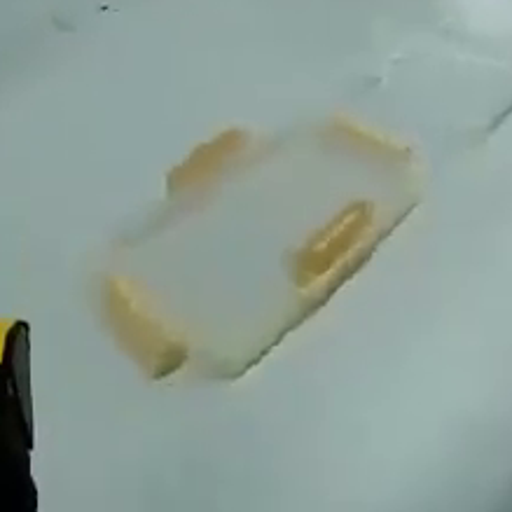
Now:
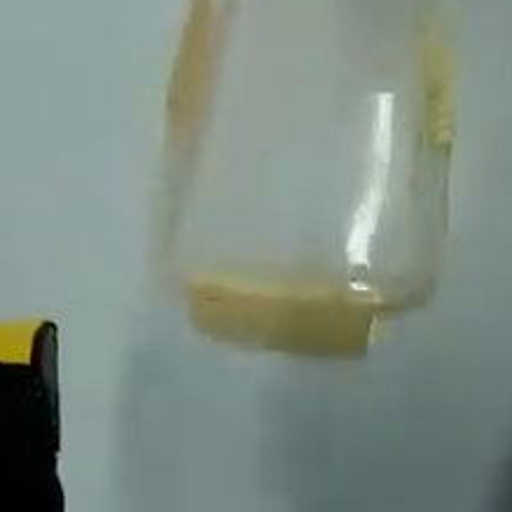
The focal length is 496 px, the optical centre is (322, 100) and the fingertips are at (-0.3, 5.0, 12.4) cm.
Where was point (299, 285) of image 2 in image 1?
[166, 323]
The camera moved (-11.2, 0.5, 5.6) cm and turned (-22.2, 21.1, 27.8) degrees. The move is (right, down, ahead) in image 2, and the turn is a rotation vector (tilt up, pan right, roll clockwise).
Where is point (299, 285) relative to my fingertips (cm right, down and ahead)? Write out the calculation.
Same point in image 1: (166, 323)
Lens distortion: significant, but it mostly cancels in the depth
Corrected for the turn = (166, 323) rotated by (22.2, -21.1, -27.8) degrees = (61, 230)
Parallax in x = 61 - 299 = -238 px
Pixels from centre = 61 - 322 = -261 px
Depth = (focal length · move right - pixels from centre · move ahead) / parallax = (496 · (-11.2) - (-261) · 5.6) / (-238) = (-5555.2 - (-1461.6)) / (-238) = -4093.6 / (-238) = 17.2 cm
Right of the camera ≈ -0.8 cm
Down from the camera ≈ 6.7 cm
Offset = (right, down, depth) - fingertips = (-0.8, 6.7, 17.2) - (-0.3, 5.0, 12.4) = (-0.5, 1.7, 4.8) cm
Would the fingertips close on that exact spot? no
